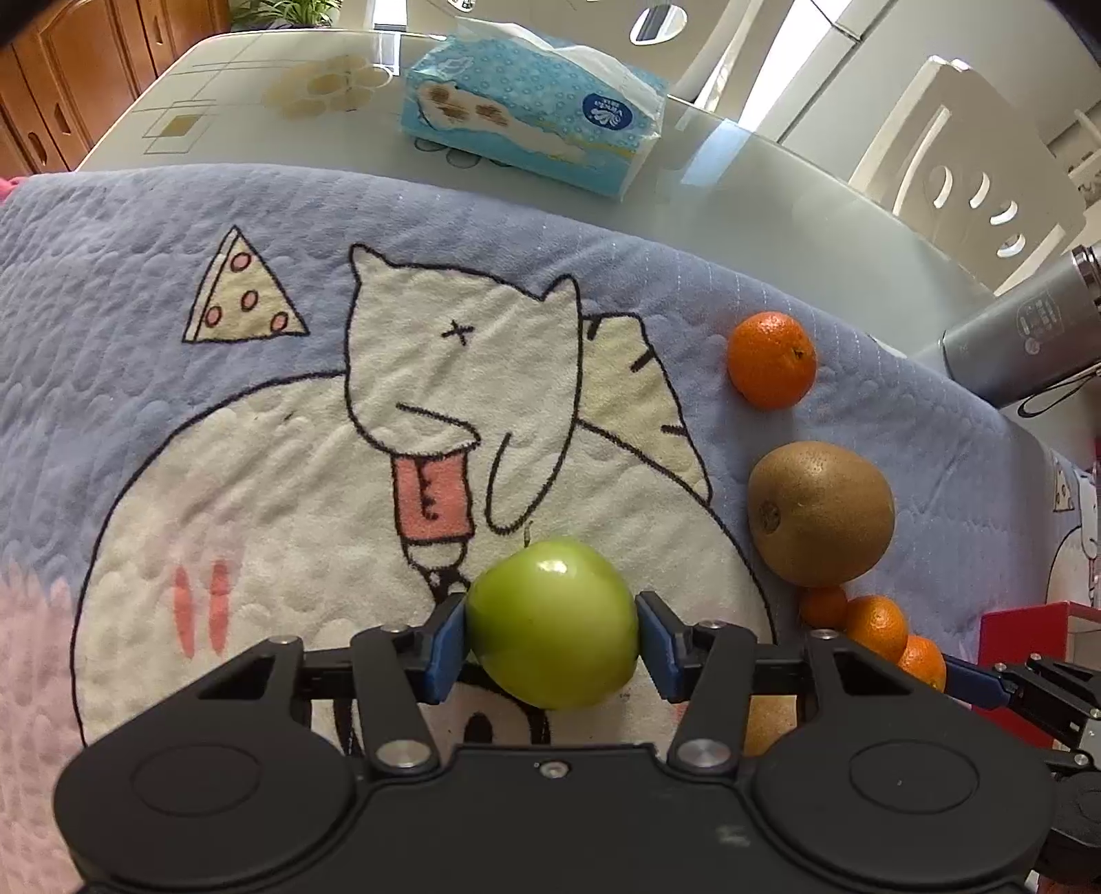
Query: Which side edge of the image, left or right, would the kiwi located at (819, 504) reach first if pushed sideways along the shortest route out?
Result: right
Query: After turning the image 90 degrees counterclockwise, is the kiwi below or above the green apple?
Result: above
